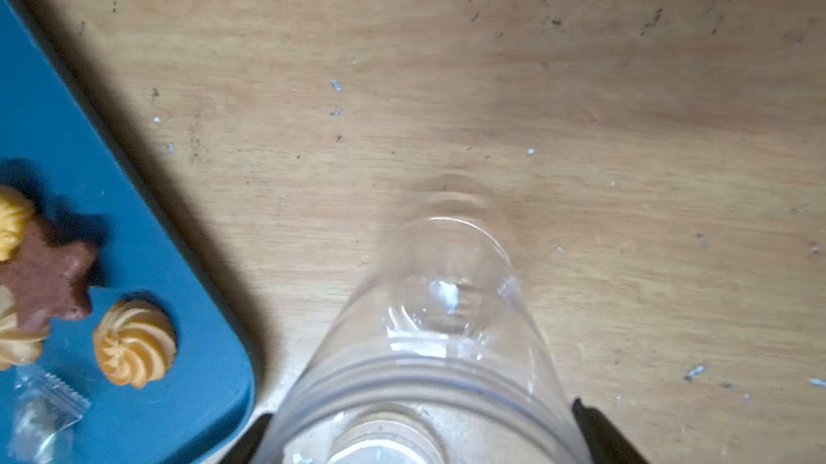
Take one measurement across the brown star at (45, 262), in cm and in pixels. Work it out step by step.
Real size ≈ 4.9 cm
Opposite edges: (27, 223), (72, 320)
Size in the image = sqrt((72 - 27)^2 + (320 - 223)^2) = 107 px
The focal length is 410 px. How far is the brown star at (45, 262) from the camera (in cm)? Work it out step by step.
Depth = focal length * real size / size in the image = 410 * 4.9 / 107 = 18.8 cm
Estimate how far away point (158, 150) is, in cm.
20.3
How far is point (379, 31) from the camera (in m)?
0.184
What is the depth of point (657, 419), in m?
0.186
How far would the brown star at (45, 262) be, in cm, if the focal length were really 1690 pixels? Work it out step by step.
Depth = focal length * real size / size in the image = 1690 * 4.9 / 107 = 77.4 cm
